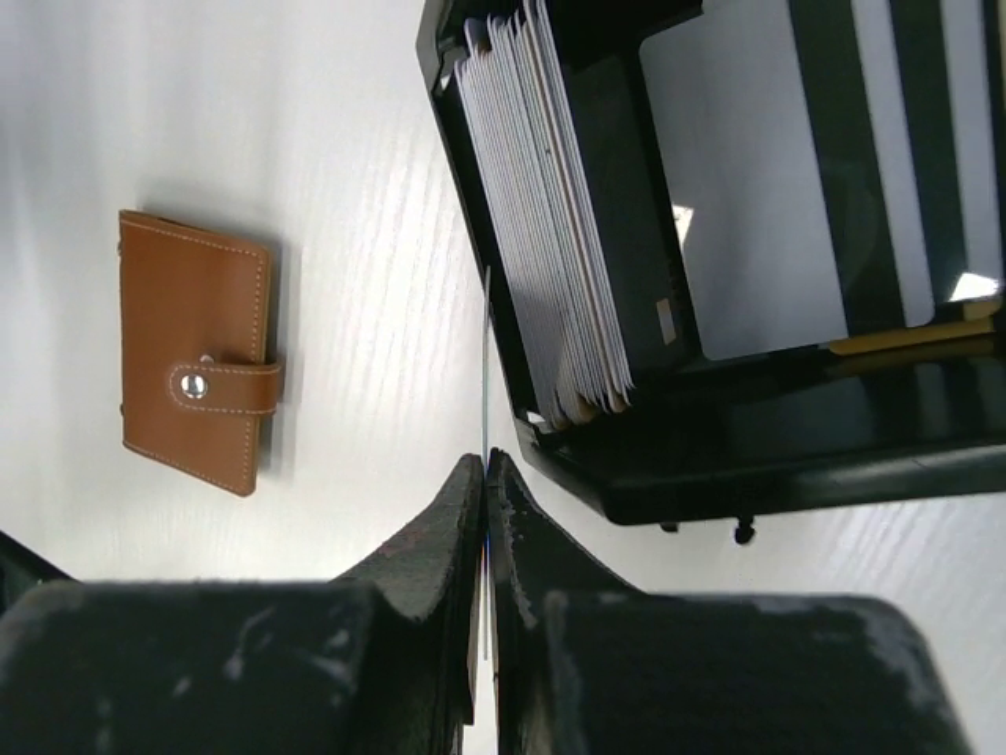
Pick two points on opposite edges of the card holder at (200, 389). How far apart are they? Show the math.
Actual size ~ 10.4 cm
Edge pixels: (198, 229), (203, 480)
Apparent size = sqrt((203 - 198)**2 + (480 - 229)**2) = 251 px
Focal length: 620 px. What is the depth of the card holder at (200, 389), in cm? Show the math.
Distance = focal length * actual size / apparent size = 620 * 10.4 / 251 = 25.7 cm
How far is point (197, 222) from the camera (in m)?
0.250
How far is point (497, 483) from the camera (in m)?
0.120
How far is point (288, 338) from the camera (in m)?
0.244
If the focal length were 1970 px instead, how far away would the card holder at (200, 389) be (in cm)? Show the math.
Distance = focal length * actual size / apparent size = 1970 * 10.4 / 251 = 81.6 cm
